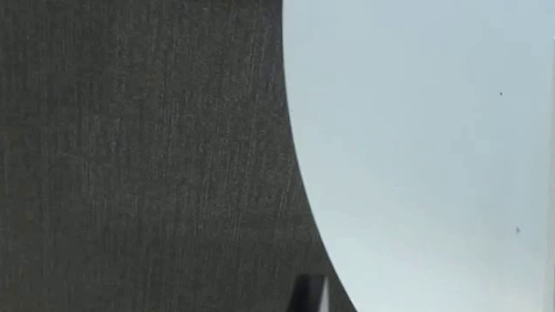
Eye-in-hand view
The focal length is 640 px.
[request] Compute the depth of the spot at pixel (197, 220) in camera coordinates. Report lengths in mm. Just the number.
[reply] 1595
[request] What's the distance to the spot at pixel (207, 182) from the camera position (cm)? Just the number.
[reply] 154.7
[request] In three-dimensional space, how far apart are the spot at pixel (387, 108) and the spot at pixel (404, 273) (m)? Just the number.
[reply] 0.159
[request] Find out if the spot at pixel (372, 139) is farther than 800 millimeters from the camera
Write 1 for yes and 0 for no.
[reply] 0
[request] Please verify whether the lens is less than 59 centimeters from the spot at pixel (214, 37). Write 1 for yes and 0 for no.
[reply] 0
